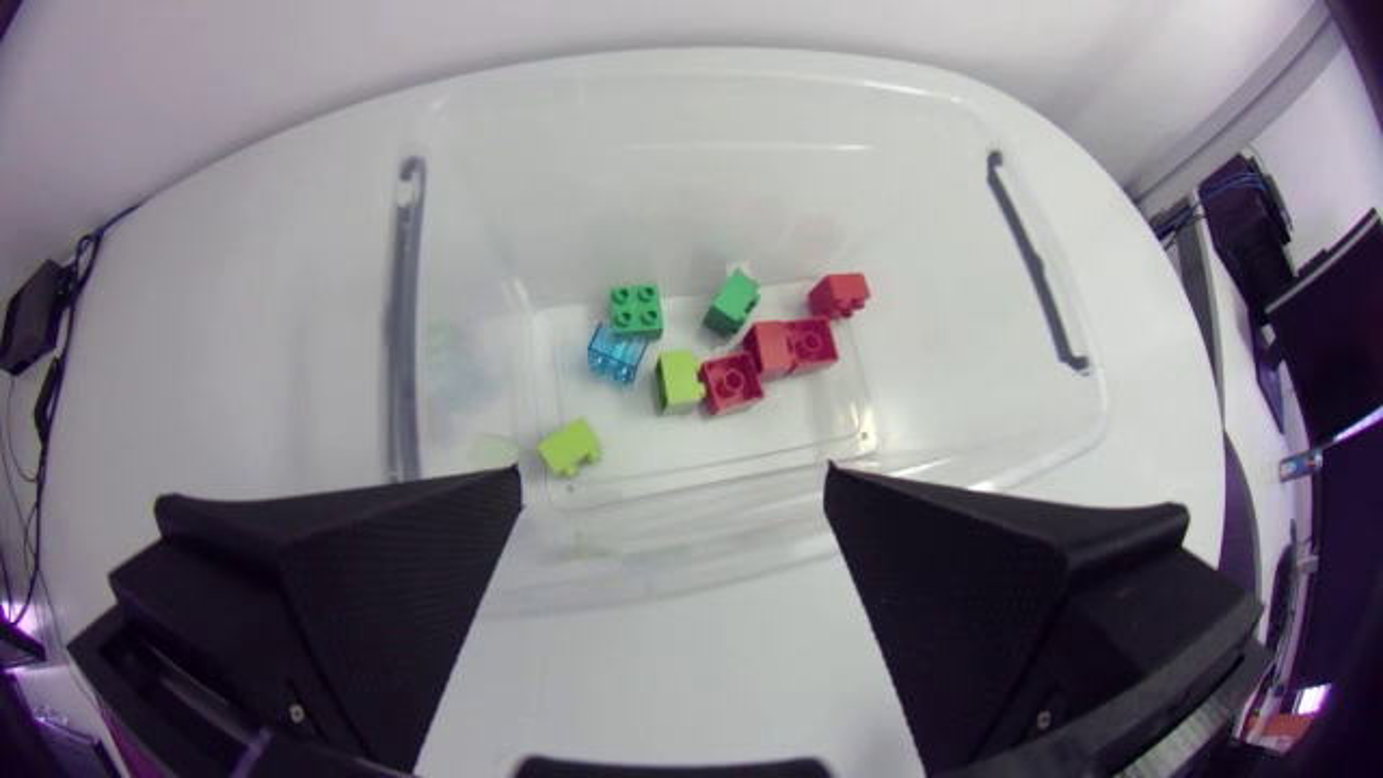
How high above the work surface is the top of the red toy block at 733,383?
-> 2.4cm
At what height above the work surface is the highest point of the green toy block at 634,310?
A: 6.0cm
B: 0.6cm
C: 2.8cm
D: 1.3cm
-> C
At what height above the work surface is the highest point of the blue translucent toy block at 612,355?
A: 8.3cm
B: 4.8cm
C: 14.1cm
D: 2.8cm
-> D
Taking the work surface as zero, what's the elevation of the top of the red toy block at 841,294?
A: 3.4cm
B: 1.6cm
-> A
